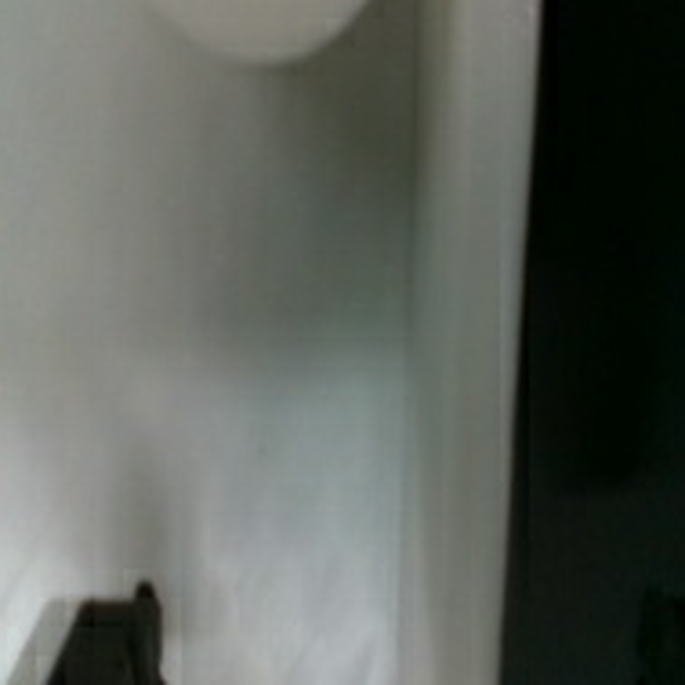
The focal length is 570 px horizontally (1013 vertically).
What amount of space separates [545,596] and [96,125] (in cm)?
9.4

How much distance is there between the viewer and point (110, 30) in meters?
0.09

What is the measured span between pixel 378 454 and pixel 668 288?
2.15 inches

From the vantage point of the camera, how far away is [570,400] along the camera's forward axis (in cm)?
10.5

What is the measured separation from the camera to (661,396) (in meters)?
0.11

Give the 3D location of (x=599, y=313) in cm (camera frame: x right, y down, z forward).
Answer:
(4.6, -0.3, 10.2)

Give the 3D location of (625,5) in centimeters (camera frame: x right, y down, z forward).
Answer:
(4.6, -3.1, 9.2)

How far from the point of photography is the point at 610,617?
0.12 metres

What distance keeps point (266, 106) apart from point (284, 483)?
0.123ft

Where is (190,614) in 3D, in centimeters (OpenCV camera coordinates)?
(-2.8, 2.8, 10.7)

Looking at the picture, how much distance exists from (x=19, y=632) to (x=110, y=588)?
0.67 inches

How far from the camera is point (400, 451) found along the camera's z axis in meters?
0.10

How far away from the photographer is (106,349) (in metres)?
0.10

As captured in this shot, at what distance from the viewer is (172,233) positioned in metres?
0.09

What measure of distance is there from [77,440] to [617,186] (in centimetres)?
9.6

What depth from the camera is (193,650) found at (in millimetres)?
109

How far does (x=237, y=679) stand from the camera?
0.11 meters
